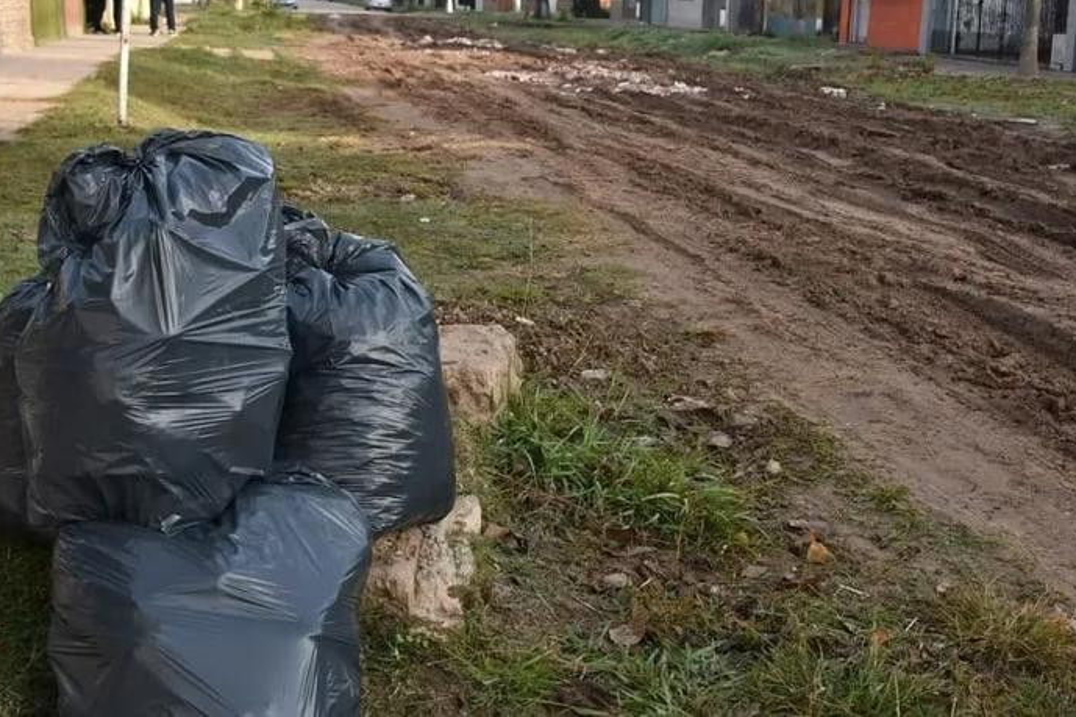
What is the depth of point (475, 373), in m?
5.055
